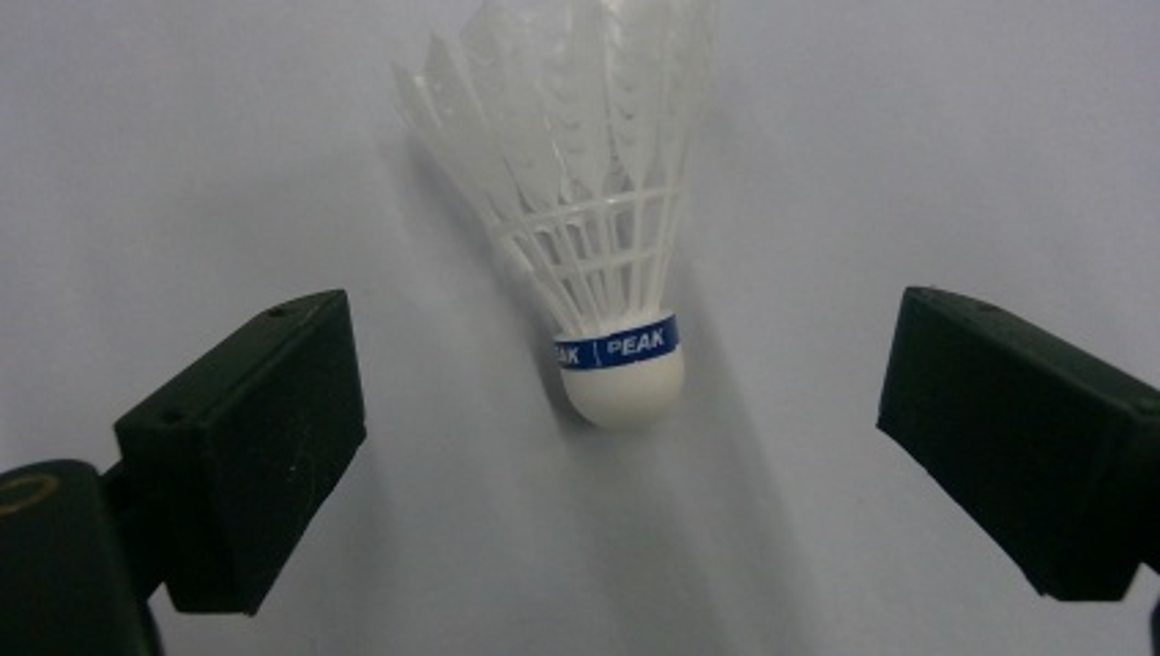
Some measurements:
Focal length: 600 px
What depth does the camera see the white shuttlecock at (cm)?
about 10.0 centimeters
